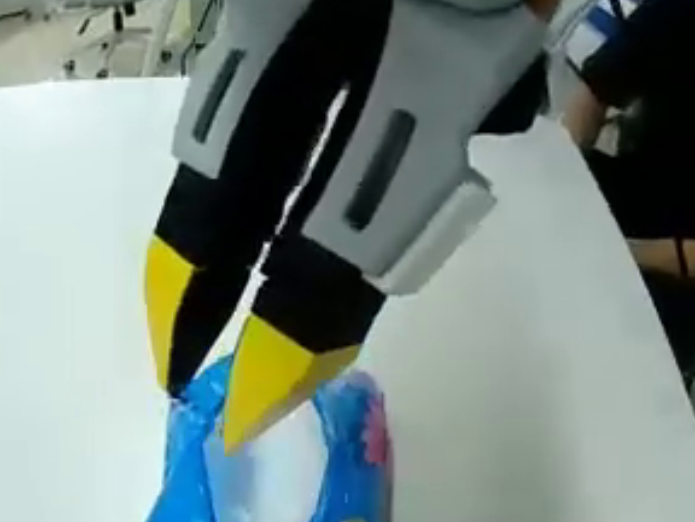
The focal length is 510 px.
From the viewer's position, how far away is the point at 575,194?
428 mm

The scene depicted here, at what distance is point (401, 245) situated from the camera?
0.103m

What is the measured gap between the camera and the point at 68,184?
0.369 meters

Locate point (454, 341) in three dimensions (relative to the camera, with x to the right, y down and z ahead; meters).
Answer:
(0.063, 0.047, 0.290)

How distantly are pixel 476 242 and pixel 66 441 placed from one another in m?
0.293

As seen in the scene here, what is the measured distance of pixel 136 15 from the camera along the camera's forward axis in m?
2.478

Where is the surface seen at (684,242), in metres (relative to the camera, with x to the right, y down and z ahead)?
(0.527, -0.041, 0.677)

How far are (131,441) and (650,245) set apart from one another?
0.741 m

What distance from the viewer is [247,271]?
14.6 centimetres

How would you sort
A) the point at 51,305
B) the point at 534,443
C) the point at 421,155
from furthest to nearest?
1. the point at 51,305
2. the point at 534,443
3. the point at 421,155

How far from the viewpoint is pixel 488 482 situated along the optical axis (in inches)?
8.93

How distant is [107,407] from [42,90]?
17.81 inches

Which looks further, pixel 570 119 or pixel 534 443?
pixel 570 119

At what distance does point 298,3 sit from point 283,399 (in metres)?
0.096

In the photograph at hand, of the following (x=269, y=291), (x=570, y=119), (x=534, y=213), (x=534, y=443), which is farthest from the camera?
(x=570, y=119)

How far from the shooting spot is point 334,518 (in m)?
0.155

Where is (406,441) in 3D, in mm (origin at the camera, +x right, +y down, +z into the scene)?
(29, 89, 241)

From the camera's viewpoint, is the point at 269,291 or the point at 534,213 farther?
the point at 534,213

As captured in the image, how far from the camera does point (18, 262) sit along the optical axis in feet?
0.994

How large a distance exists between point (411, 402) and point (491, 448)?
0.048 meters

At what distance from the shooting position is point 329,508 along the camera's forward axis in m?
0.156

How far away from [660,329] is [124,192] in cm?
41.3

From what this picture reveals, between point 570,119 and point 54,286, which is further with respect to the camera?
point 570,119
